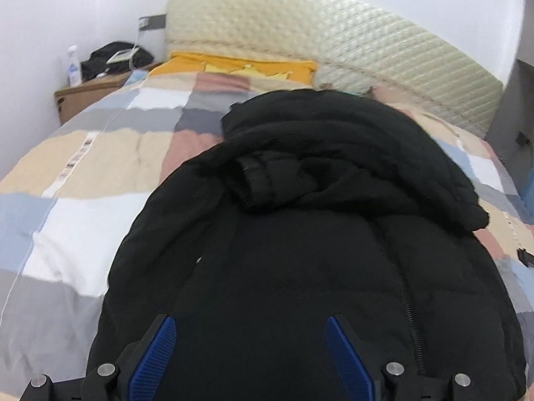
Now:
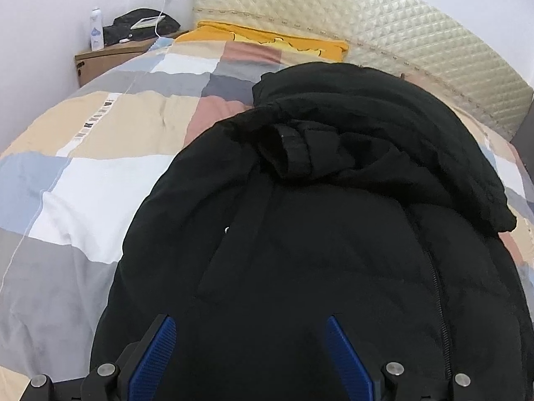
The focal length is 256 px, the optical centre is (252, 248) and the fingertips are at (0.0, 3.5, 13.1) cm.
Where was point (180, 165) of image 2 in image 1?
[154, 204]
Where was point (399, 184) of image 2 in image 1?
[361, 201]
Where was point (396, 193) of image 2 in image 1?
[360, 209]
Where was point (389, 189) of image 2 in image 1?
[353, 207]
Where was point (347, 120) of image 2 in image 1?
[306, 146]
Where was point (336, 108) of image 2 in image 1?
[295, 135]
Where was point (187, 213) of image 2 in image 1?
[162, 248]
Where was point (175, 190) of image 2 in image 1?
[151, 228]
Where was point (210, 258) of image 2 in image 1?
[184, 286]
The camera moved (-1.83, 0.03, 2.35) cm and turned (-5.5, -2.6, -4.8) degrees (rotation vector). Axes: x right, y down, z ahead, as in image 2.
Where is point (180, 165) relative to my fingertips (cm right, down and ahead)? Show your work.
In image 1: (154, 204)
Lens distortion: too large to triangulate
Estimated depth: about 22.3 cm
Right of the camera: about -6.7 cm
Down from the camera: about -7.8 cm
Offset = (right, down, depth) - fingertips = (-6.7, -7.8, 22.3) - (0.0, 3.5, 13.1) = (-6.7, -11.3, 9.2) cm
Would the fingertips close on that exact spot? no
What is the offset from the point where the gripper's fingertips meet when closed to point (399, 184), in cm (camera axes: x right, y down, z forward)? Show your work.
In image 1: (361, 201)
Lens distortion: too large to triangulate
Estimated depth: about 25.8 cm
Right of the camera: about 17.3 cm
Down from the camera: about -7.5 cm
Offset = (right, down, depth) - fingertips = (17.3, -7.5, 25.8) - (0.0, 3.5, 13.1) = (17.3, -11.0, 12.7) cm
Would the fingertips close on that exact spot? no
